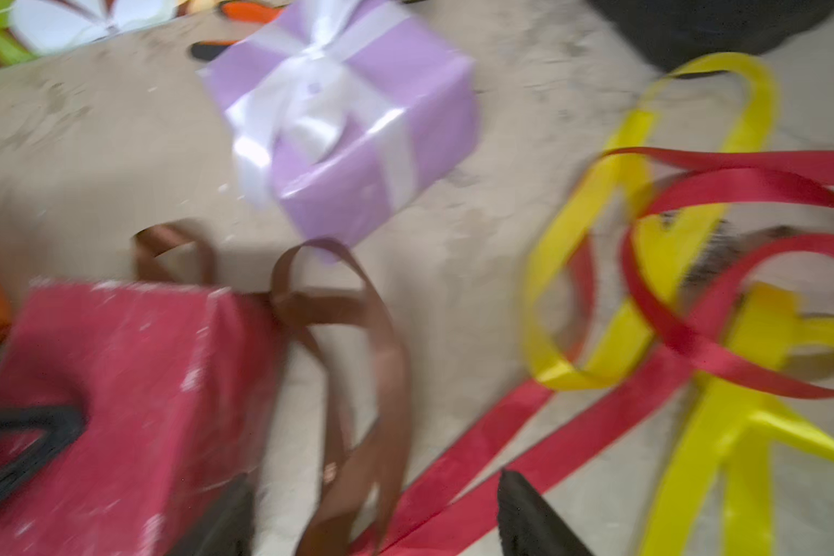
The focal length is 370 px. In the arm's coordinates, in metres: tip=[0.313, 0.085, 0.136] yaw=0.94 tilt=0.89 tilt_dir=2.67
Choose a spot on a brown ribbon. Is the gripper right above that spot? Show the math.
Brown ribbon: at (363, 468)
Where the gripper would land: (419, 474)
Offset right in the picture: about -0.033 m
Offset up in the picture: about 0.002 m
Picture right, in the arm's axes = (cos(yaw), sin(yaw)) = (cos(0.94), sin(0.94)) = (0.590, 0.808)
Picture up, in the arm's axes = (-sin(yaw), cos(yaw)) = (-0.808, 0.590)
Move = offset right * picture right + offset up * picture up = -0.033 * (0.590, 0.808) + 0.002 * (-0.808, 0.590) = (-0.021, -0.025) m
New position = tip + move = (0.313, 0.085) + (-0.021, -0.025) = (0.292, 0.060) m
Length of the move = sqrt((-0.021)^2 + (-0.025)^2) = 0.033 m
Lined up (within 0.02 m)? 0.033 >= 0.02, so no
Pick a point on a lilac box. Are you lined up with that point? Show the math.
Lilac box: at (338, 197)
Where the gripper would land: (419, 474)
Offset right in the picture: about -0.036 m
Offset up in the picture: about 0.139 m
Picture right, in the arm's axes = (cos(yaw), sin(yaw)) = (cos(0.94), sin(0.94)) = (0.590, 0.808)
Picture up, in the arm's axes = (-sin(yaw), cos(yaw)) = (-0.808, 0.590)
Move = offset right * picture right + offset up * picture up = -0.036 * (0.590, 0.808) + 0.139 * (-0.808, 0.590) = (-0.134, 0.053) m
New position = tip + move = (0.313, 0.085) + (-0.134, 0.053) = (0.179, 0.138) m
Length of the move = sqrt((-0.134)^2 + 0.053^2) = 0.144 m
Lined up (within 0.02 m)? 0.144 >= 0.02, so no
